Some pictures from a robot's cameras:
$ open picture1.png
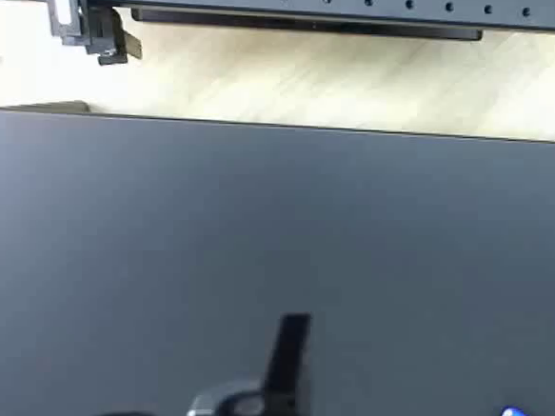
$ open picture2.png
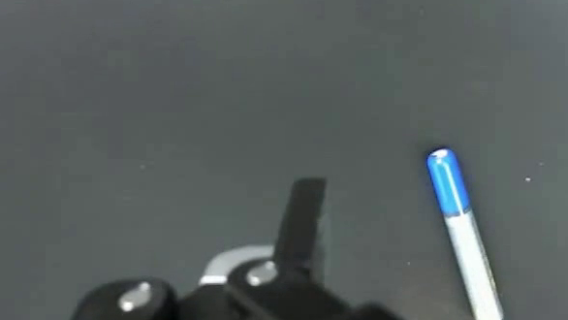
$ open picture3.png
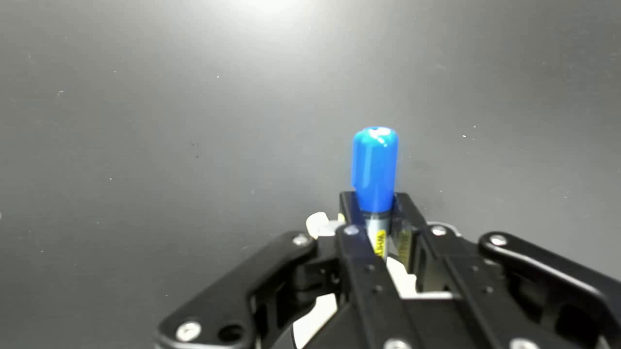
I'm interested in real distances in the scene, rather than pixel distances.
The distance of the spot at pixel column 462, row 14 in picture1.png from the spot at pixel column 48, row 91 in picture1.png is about 0.910 m.
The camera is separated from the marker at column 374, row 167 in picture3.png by 0.159 m.
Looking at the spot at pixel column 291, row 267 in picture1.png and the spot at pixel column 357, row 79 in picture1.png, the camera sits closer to the spot at pixel column 291, row 267 in picture1.png.
